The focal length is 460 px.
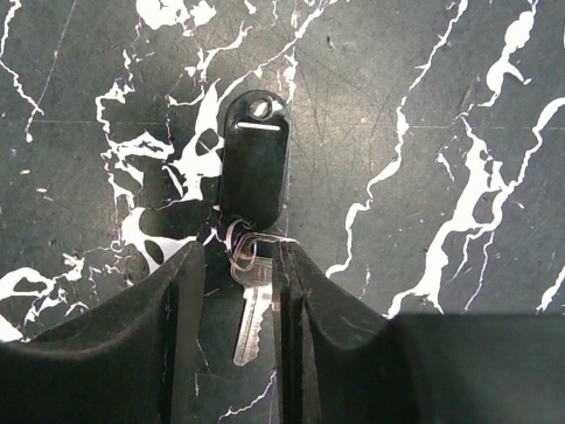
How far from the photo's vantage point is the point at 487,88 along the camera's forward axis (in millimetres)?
164

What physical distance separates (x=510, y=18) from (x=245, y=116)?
0.323 ft

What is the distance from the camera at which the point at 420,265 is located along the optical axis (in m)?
0.18

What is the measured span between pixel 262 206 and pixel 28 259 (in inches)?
3.26

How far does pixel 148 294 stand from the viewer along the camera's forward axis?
0.306 ft

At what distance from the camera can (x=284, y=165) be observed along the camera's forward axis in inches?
6.24

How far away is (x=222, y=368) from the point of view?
175mm

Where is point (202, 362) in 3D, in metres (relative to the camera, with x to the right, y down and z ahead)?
(-0.030, 0.057, 0.174)

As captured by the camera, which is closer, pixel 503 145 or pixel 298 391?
pixel 298 391

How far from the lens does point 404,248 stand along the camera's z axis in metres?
0.17

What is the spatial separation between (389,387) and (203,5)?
137 mm

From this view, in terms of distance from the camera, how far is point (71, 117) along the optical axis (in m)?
0.15

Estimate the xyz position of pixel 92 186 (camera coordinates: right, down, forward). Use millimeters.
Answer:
(-64, -9, 152)

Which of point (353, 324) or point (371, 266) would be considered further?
point (371, 266)

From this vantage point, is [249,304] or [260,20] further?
[249,304]

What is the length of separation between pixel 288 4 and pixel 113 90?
0.06 metres

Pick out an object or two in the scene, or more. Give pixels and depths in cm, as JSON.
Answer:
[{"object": "black key", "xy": [256, 159], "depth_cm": 15.6}]

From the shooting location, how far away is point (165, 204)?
157mm
